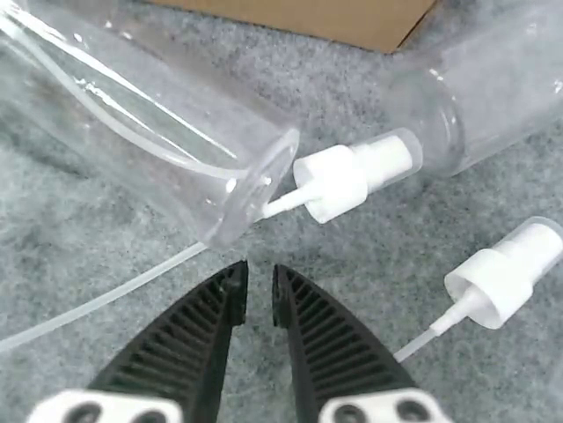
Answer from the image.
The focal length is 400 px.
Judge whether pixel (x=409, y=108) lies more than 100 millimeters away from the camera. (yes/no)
yes
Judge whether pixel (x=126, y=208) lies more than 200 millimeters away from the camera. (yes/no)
no
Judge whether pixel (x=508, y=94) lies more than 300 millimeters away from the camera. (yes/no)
no
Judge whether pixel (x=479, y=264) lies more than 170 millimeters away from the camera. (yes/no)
no
